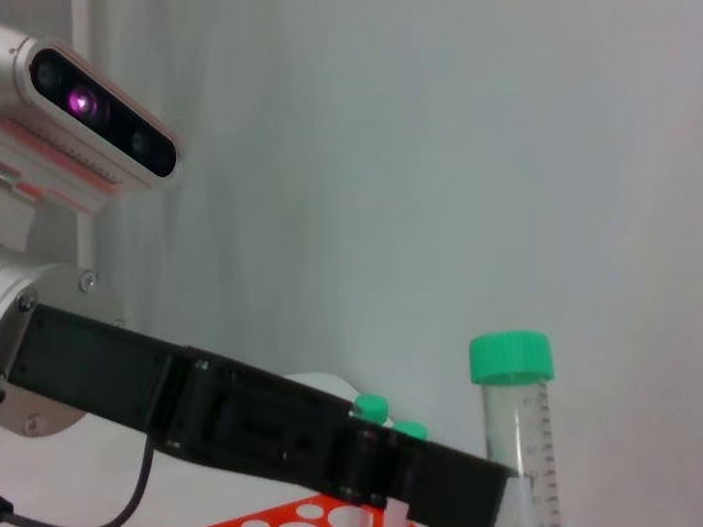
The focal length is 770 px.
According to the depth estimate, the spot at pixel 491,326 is 50.9 cm from the camera.
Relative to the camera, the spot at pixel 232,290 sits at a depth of 81.9 cm.
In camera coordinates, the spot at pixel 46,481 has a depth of 48.3 cm.
